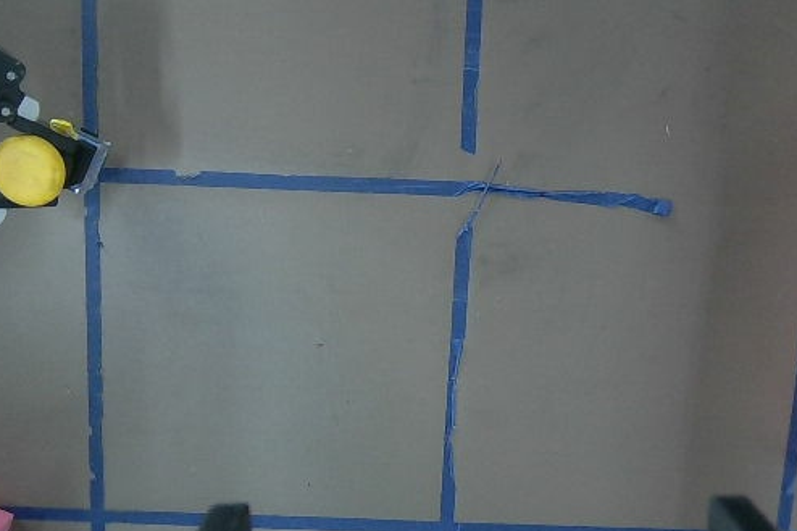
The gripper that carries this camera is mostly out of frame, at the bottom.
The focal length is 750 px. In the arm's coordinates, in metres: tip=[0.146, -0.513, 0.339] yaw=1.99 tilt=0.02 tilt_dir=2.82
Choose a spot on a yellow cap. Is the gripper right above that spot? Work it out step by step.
Yellow cap: pixel (26, 165)
Spot straight below the gripper: (434, 291)
Offset right in the picture ≈ -0.204 m
Offset up in the picture ≈ 0.087 m
Picture right, in the arm's axes = (cos(yaw), sin(yaw)) = (cos(1.99), sin(1.99)) = (-0.407, 0.913)
Picture up, in the arm's axes = (-sin(yaw), cos(yaw)) = (-0.913, -0.407)
Move = offset right × picture right + offset up × picture up = -0.204 × (-0.407, 0.913) + 0.087 × (-0.913, -0.407) = (0.004, -0.222) m
Goal = tip + move = (0.146, -0.513) + (0.004, -0.222) = (0.150, -0.735) m
Length of the move = √(0.004² + (-0.222)²) = 0.222 m
Lined up (within 0.02 m)? 0.222 ≥ 0.02, so no
